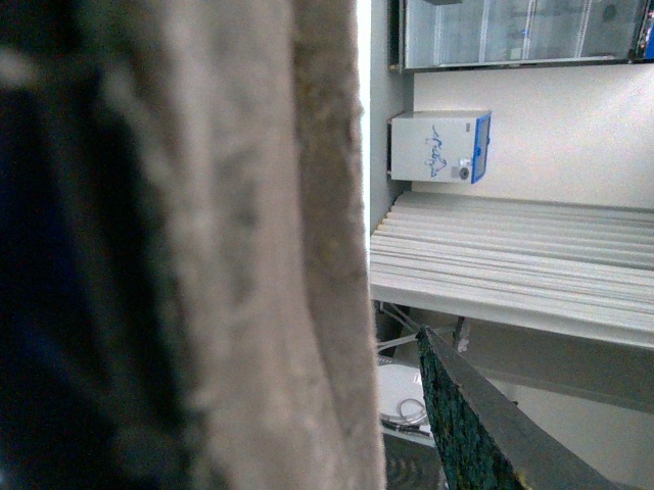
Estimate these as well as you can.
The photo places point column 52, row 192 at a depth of 6.1 centimeters.
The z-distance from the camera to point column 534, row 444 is 6.4 centimeters.
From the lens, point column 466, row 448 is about 7.4 centimeters away.
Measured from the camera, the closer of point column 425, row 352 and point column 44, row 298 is point column 44, row 298.
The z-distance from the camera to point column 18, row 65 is 5.7 centimeters.
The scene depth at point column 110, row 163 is 6.2 centimeters.
